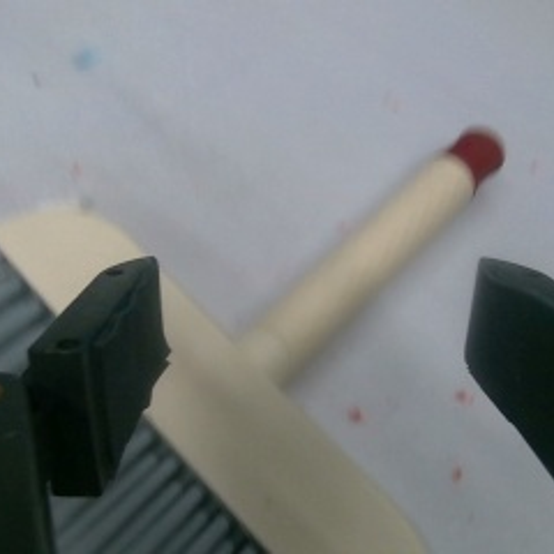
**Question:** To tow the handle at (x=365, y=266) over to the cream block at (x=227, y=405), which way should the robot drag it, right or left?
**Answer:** left

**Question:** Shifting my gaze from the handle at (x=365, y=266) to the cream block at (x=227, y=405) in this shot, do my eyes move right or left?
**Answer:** left

